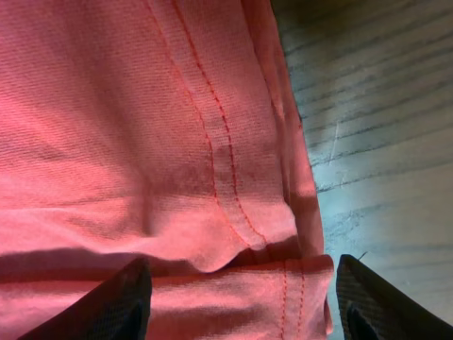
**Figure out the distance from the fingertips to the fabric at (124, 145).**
0.054 meters.

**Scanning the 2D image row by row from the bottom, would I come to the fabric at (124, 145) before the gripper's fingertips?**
No.

